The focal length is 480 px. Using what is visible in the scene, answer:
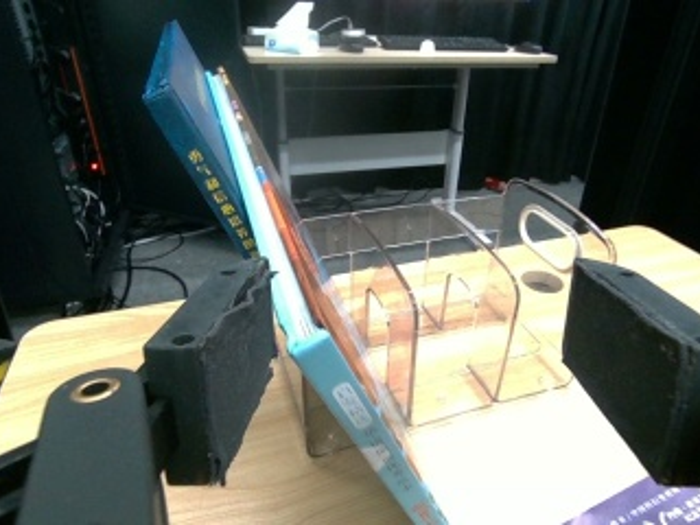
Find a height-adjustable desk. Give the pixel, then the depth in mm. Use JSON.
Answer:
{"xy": [403, 55], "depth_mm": 1445}

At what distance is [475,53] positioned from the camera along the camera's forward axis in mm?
1514

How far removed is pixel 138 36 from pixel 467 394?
1637 mm

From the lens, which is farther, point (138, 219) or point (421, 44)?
point (138, 219)

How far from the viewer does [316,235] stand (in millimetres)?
416

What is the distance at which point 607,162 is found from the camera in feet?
4.77

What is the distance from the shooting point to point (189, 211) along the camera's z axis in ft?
6.16

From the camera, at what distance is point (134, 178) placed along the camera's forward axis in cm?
188.7

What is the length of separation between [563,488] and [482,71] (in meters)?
2.17

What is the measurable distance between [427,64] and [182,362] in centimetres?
156.5

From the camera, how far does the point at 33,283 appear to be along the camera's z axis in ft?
4.68

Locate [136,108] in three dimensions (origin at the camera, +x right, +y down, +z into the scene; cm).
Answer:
(-74.9, -54.4, 171.0)

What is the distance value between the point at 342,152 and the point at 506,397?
165.1 cm

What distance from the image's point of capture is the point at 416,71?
1995 millimetres

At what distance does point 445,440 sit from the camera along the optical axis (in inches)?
14.34

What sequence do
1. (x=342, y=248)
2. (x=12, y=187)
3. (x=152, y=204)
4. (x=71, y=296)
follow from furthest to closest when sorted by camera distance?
(x=152, y=204) → (x=71, y=296) → (x=12, y=187) → (x=342, y=248)

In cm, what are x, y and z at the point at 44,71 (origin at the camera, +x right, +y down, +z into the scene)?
(-100.3, -63.1, 161.0)
